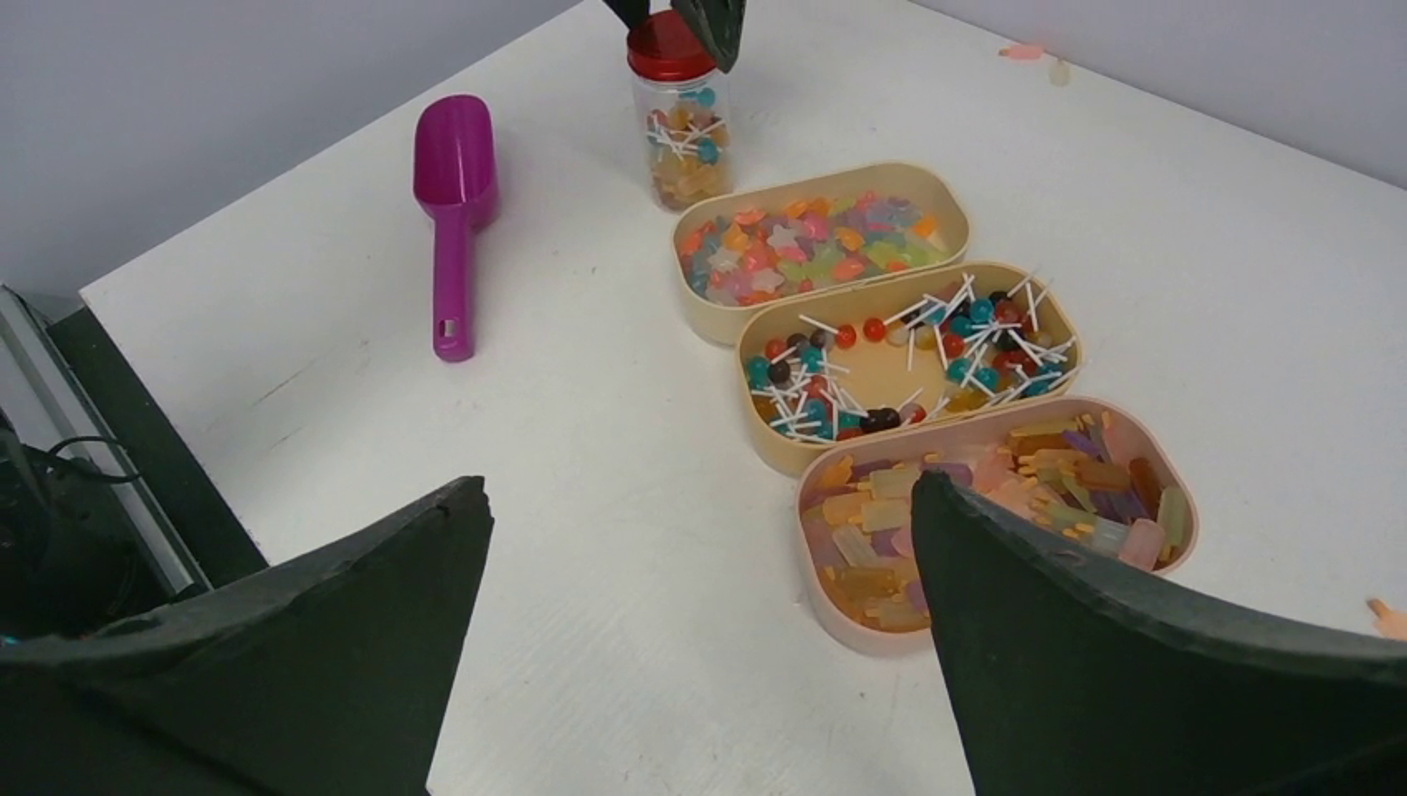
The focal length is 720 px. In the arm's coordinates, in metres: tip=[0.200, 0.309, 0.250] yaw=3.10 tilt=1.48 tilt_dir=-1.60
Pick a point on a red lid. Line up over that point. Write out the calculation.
Red lid: pixel (666, 58)
Spot straight below the gripper: (743, 715)
Offset right in the picture: about -0.032 m
Offset up in the picture: about 0.355 m
Picture right, in the arm's axes = (cos(yaw), sin(yaw)) = (cos(3.10), sin(3.10)) = (-0.999, 0.042)
Picture up, in the arm's axes = (-sin(yaw), cos(yaw)) = (-0.042, -0.999)
Move = offset right * picture right + offset up * picture up = -0.032 * (-0.999, 0.042) + 0.355 * (-0.042, -0.999) = (0.017, -0.356) m
Goal = tip + move = (0.200, 0.309) + (0.017, -0.356) = (0.217, -0.047) m
Length of the move = sqrt(0.017^2 + (-0.356)^2) = 0.356 m
Lined up to begin with (within 0.02 m)? 0.356 >= 0.02, so no
